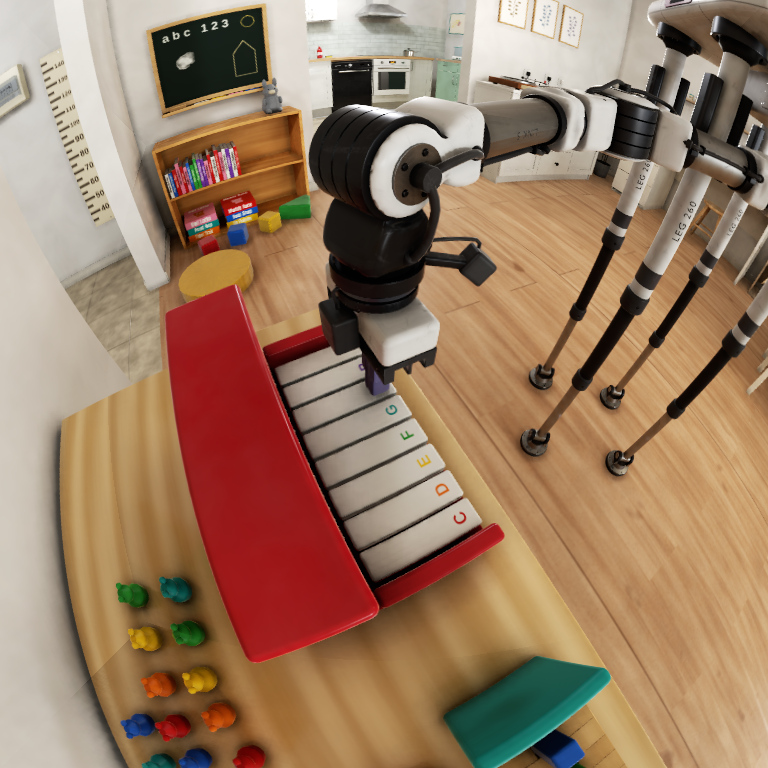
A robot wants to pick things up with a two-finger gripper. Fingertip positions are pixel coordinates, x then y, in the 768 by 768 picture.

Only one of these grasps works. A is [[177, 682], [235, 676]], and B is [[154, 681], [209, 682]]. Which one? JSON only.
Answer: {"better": "A", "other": "blocked"}

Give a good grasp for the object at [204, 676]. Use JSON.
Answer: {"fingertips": [[177, 674], [233, 681]]}

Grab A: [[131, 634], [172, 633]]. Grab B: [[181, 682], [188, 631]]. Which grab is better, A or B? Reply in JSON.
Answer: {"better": "A", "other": "misses"}

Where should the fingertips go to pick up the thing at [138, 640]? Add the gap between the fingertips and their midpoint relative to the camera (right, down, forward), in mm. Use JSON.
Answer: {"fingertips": [[142, 661], [148, 612]], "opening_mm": 58, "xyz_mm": [-242, 257, 233]}

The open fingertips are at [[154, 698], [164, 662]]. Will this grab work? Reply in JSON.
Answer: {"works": true}

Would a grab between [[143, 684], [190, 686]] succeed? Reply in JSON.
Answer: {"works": true}

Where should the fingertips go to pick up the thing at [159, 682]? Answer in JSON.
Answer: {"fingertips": [[160, 703], [170, 665]]}

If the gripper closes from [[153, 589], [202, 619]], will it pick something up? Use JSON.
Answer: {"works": false, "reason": "blocked"}

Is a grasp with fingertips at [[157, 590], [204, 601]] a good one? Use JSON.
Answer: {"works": true}

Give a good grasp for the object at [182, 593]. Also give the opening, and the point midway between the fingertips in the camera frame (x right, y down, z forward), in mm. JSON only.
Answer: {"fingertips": [[156, 579], [206, 602]], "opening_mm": 64, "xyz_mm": [-204, 208, 269]}

